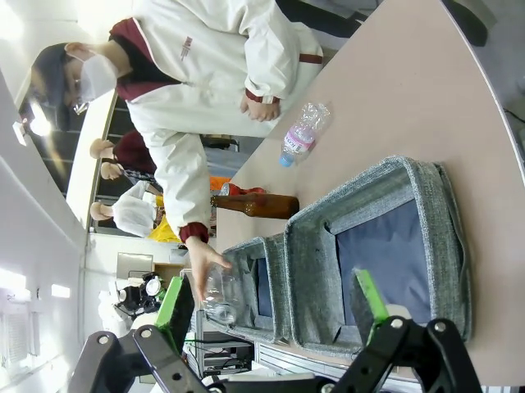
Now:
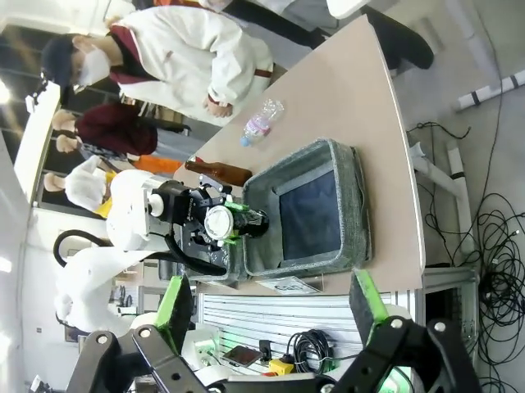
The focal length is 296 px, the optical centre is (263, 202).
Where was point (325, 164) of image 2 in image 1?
[397, 192]
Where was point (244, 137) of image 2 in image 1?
[283, 156]
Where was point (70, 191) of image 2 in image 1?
[118, 219]
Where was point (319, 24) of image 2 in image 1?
[356, 7]
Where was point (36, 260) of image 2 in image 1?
[97, 284]
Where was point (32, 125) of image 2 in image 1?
[81, 153]
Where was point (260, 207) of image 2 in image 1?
[310, 251]
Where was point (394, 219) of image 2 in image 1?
[509, 283]
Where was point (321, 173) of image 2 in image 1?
[393, 205]
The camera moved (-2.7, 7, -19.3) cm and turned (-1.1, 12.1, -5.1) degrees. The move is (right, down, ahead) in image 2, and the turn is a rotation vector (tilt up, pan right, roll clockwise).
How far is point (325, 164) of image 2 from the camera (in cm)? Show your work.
Same point in image 1: (397, 192)
Lens distortion: too large to triangulate
Depth by eye ~ 60.0 cm
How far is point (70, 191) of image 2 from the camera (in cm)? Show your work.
Same point in image 1: (118, 219)
Lens distortion: too large to triangulate
Depth by eye ~ 232.9 cm
